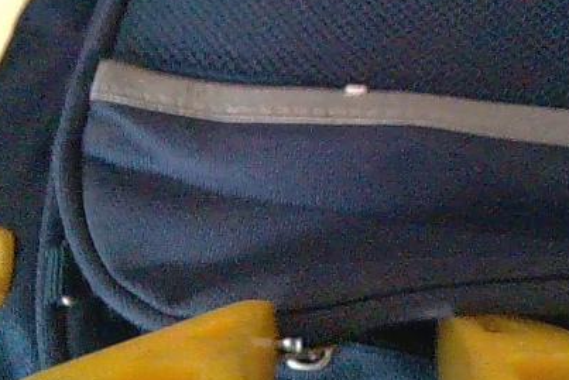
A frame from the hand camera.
[request] My fingers need to get to the backpack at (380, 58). Left or right, up or down, forward or back, by how much each?
[reply] 6 millimetres to the right, 33 millimetres up, 40 millimetres forward
